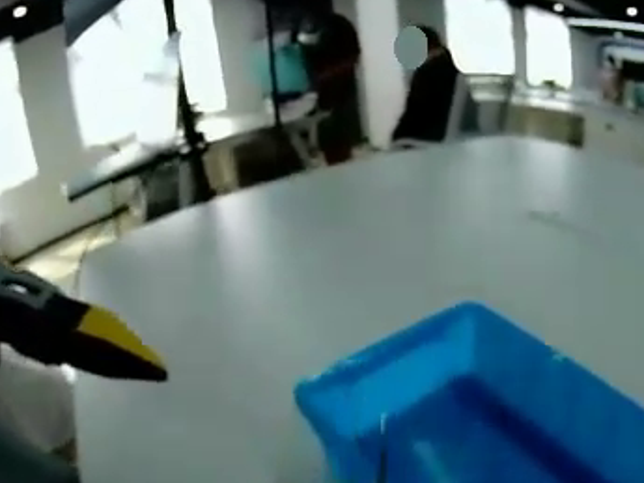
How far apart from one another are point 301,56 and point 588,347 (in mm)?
1888

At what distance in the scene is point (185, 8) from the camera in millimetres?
3505

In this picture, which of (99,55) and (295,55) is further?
(99,55)

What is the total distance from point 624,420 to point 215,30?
14.809ft

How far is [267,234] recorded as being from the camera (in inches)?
20.73

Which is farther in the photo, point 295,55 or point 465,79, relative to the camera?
point 295,55

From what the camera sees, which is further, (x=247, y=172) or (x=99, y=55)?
(x=99, y=55)

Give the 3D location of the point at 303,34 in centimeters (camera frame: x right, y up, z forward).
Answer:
(-12.1, 105.9, 182.2)

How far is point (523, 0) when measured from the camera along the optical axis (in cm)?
442.7

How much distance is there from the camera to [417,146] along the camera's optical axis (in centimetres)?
170.3

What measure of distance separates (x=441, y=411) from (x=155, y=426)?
0.19m

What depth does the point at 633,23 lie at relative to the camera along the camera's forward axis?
3722mm

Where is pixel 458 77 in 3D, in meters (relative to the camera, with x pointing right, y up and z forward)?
(0.528, 0.698, 1.471)

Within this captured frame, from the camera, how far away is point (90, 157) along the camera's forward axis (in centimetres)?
354.1

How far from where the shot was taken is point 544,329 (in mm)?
267

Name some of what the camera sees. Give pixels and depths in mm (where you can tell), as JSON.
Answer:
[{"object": "bench", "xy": [217, 344], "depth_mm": 312}, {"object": "tweezers", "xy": [379, 467]}, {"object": "blue container", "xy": [514, 433], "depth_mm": 181}]

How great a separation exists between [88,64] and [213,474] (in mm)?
4312

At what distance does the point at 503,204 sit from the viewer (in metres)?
0.53
